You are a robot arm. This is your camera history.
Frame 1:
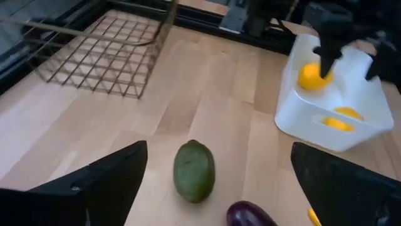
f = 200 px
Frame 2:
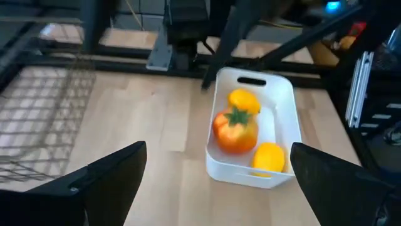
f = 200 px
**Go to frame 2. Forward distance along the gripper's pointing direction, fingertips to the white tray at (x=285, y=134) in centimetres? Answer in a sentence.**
The along-axis distance from the fingertips to the white tray at (x=285, y=134) works out to 22.9 cm.

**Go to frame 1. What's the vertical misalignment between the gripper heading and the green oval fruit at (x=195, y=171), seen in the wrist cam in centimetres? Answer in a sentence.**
The up/down offset of the green oval fruit at (x=195, y=171) from the tool axis, in the gripper's frame, is 8.2 cm down.

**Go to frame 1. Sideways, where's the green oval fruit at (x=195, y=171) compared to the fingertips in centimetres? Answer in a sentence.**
I need to move sideways to line up with the green oval fruit at (x=195, y=171), and the move is 1.9 cm left.

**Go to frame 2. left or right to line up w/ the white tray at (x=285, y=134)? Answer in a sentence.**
To bring the tool in line with the white tray at (x=285, y=134), nudge it right.

